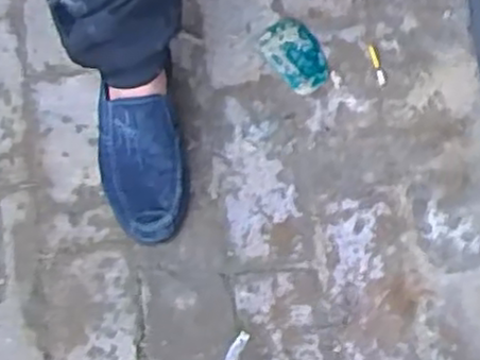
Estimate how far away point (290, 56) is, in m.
1.007
